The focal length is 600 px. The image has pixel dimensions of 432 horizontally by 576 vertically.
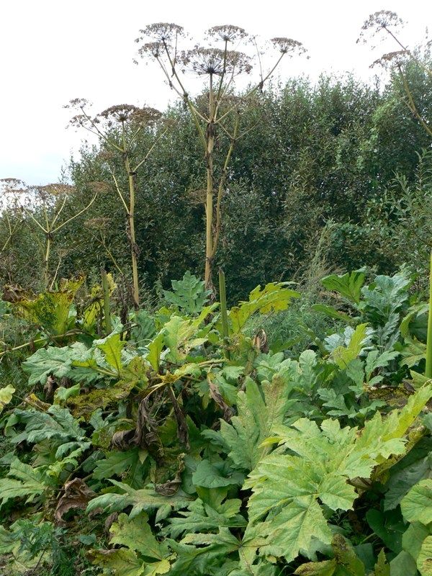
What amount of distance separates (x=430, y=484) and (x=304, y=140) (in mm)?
9547

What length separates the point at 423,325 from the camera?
7.48 ft

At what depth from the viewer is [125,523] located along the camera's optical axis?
6.48ft

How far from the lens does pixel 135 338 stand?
2977 millimetres

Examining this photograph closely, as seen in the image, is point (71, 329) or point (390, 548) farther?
point (71, 329)

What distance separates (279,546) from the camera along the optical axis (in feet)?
4.78

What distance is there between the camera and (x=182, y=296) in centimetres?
301

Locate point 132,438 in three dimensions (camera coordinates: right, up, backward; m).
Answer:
(-0.30, -0.54, -2.14)

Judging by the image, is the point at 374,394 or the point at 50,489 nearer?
the point at 374,394

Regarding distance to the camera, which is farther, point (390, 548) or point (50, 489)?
point (50, 489)

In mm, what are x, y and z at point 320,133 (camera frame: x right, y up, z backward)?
(1808, 2683, -10398)

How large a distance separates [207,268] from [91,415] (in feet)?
10.4

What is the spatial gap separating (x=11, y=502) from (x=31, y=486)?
0.91 ft

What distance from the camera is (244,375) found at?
2246 millimetres

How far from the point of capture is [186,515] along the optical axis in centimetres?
191

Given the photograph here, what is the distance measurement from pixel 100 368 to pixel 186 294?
0.80 meters

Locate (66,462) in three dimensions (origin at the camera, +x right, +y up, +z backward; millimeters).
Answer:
(-596, -696, -2387)

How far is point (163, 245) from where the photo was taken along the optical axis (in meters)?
10.6

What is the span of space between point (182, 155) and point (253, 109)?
1480 millimetres

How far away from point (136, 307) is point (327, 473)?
79.1 inches

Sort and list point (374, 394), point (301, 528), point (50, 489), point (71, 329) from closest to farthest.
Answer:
point (301, 528) < point (374, 394) < point (50, 489) < point (71, 329)

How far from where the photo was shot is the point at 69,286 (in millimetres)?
3047

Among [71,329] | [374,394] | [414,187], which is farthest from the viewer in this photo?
[414,187]
